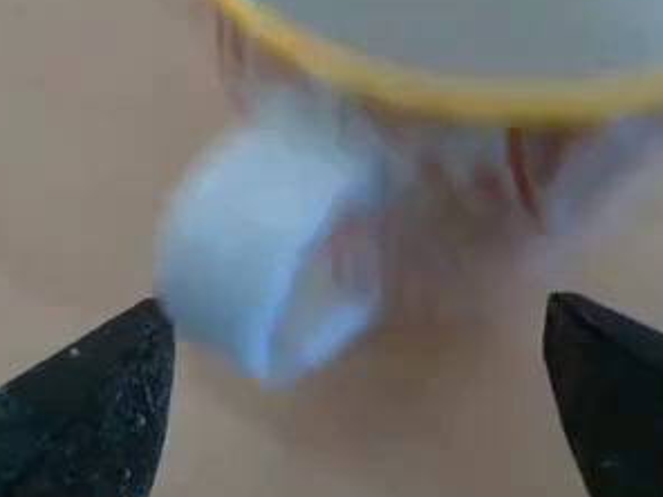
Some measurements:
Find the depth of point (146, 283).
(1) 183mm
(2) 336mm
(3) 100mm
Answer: 1
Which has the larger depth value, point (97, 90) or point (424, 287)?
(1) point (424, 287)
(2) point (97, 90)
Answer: 2
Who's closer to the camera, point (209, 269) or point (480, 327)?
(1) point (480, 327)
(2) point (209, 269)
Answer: 2
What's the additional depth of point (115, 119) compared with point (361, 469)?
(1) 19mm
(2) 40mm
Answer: 2
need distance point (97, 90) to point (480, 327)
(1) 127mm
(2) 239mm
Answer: 1
